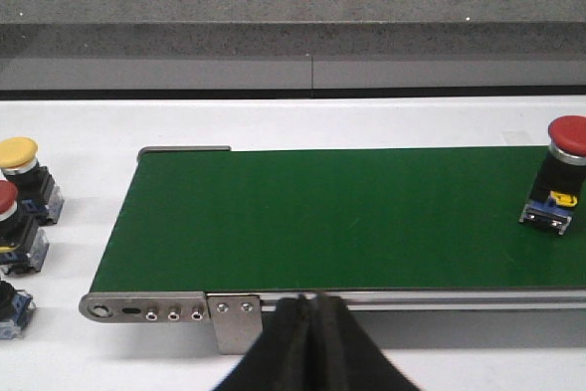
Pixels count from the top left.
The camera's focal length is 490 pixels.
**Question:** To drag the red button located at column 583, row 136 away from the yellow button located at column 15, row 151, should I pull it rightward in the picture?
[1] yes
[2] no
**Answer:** [1]

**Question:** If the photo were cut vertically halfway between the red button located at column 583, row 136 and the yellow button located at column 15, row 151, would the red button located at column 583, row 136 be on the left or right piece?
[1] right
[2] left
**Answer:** [1]

